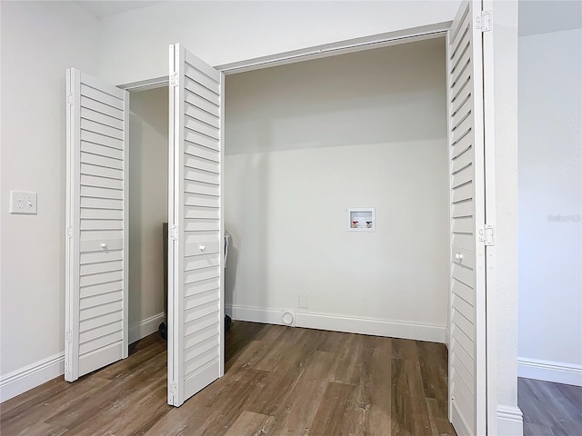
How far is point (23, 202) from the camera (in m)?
1.949
